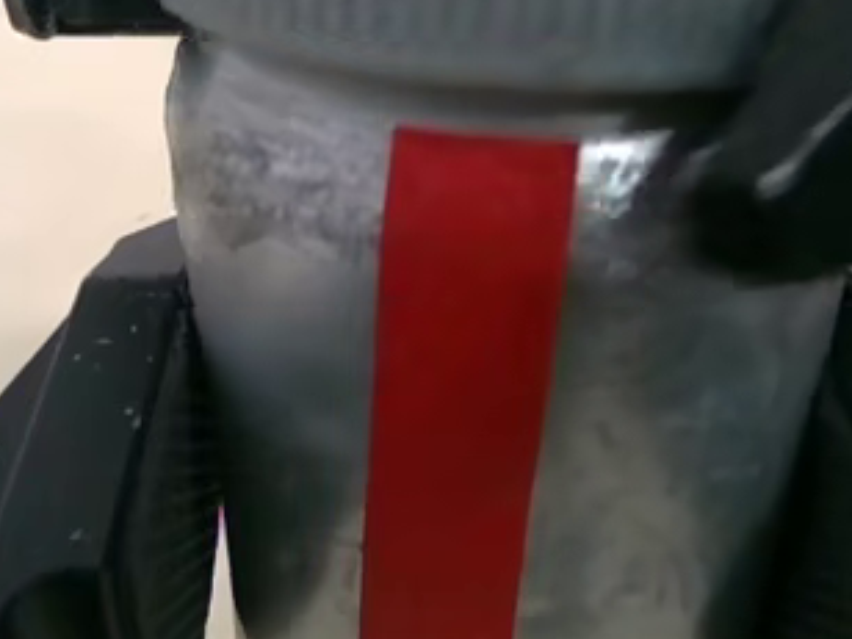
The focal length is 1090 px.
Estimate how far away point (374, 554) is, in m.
0.066
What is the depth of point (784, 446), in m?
0.068
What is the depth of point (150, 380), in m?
0.069
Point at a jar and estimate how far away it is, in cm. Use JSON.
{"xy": [463, 424], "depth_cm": 6.1}
